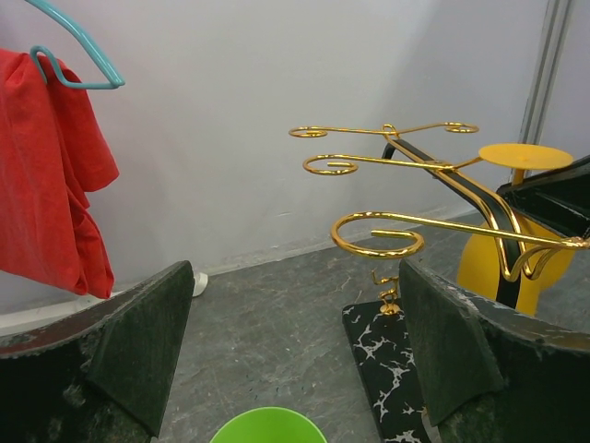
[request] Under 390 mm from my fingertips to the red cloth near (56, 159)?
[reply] yes
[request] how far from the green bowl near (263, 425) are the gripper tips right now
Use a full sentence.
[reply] The gap from the gripper tips to the green bowl near (263, 425) is around 0.164 m.
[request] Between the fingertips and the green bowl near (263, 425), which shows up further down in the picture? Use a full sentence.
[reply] The green bowl near (263, 425) is further down in the picture.
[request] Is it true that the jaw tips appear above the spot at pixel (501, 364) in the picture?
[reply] Yes.
